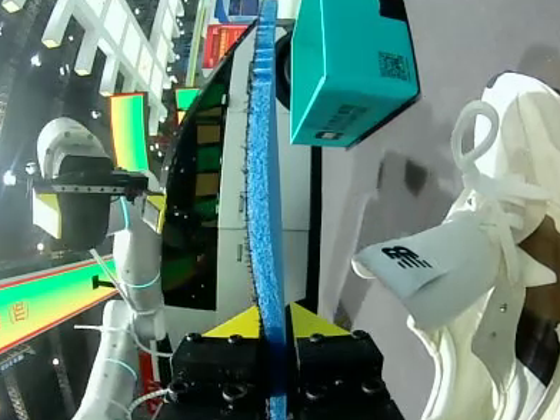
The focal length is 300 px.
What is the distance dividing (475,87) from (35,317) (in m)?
6.231

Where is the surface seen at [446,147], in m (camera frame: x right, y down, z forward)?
(0.201, -0.073, 0.321)

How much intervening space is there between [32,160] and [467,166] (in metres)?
6.232

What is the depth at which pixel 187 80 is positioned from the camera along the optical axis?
249.55 inches

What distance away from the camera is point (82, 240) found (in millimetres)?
288

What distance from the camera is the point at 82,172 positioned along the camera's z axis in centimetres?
26.5

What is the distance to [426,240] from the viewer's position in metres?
0.140

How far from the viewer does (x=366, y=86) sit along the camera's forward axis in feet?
1.238

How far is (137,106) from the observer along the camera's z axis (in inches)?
228.40

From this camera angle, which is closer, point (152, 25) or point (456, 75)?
point (456, 75)

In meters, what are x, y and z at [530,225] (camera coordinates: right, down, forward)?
(0.144, 0.011, 0.130)

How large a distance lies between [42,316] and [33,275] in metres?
0.794

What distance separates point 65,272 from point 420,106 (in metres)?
6.437

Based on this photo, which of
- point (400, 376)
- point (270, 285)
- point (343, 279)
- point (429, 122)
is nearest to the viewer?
point (270, 285)

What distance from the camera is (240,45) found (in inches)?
101.79

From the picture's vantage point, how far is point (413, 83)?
1.213 ft

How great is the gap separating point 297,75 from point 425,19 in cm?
42.2

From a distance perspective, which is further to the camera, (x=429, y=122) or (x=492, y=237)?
(x=429, y=122)

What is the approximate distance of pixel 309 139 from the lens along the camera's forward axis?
2.158ft

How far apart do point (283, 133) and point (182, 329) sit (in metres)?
2.000

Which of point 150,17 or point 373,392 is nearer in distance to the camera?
point 373,392

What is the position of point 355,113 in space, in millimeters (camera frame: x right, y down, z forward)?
(127, -161, 480)

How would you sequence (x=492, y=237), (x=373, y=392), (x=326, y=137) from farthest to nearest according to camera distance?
(x=326, y=137) → (x=492, y=237) → (x=373, y=392)
